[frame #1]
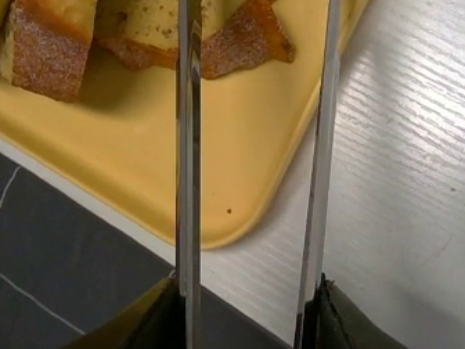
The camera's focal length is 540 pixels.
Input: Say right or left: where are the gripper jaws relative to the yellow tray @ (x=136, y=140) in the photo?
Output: right
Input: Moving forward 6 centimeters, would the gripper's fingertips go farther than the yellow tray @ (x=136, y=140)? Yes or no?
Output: no
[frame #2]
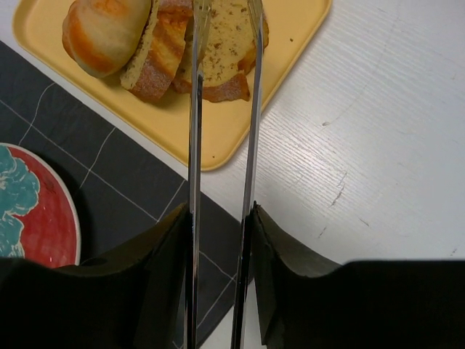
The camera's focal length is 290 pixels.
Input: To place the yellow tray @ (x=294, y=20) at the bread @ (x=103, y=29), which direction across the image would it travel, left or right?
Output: left
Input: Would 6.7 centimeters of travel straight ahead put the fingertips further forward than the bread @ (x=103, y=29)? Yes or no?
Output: no
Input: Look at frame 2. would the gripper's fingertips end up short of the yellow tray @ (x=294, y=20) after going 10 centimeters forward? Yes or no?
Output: yes
